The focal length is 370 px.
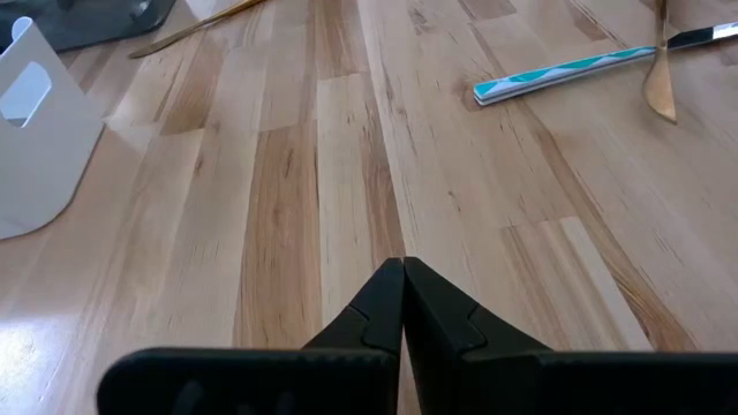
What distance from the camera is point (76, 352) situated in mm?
179

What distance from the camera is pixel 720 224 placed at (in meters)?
0.165

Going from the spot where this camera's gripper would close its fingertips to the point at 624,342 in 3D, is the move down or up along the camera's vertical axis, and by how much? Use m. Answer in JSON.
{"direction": "down", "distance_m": 0.031}

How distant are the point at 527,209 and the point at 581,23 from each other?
7.32 inches

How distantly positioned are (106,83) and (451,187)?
0.340 metres

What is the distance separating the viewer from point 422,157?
0.221 meters

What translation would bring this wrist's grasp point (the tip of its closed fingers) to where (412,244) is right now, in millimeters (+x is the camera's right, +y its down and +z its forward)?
(10, -3, 75)

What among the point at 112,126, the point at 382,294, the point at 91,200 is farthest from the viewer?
the point at 112,126

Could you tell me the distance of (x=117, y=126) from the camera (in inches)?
11.70

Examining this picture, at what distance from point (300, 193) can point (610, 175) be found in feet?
0.548

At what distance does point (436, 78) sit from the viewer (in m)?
0.266

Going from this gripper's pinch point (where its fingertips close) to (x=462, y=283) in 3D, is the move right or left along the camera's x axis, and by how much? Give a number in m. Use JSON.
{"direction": "right", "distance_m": 0.031}

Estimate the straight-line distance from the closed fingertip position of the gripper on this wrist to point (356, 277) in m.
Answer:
0.073

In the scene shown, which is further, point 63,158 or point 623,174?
point 63,158

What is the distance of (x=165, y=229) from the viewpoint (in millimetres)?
219

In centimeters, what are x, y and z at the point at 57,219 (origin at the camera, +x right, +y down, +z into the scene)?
(-20.5, 0.5, 24.0)

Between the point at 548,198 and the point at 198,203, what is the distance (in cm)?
19.9

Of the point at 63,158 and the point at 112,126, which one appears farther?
the point at 112,126

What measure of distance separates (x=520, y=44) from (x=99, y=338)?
32.1 cm

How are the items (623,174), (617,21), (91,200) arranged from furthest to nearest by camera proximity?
1. (617,21)
2. (91,200)
3. (623,174)

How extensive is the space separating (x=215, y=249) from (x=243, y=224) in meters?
0.021

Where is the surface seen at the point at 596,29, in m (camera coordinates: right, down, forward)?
(0.165, -0.134, 0.271)

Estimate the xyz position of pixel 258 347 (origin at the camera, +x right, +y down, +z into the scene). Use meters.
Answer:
(-0.050, 0.060, 0.165)

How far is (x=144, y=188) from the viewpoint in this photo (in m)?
0.245

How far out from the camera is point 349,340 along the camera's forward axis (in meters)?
0.060

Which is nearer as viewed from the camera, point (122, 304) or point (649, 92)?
point (122, 304)

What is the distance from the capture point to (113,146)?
0.918 feet
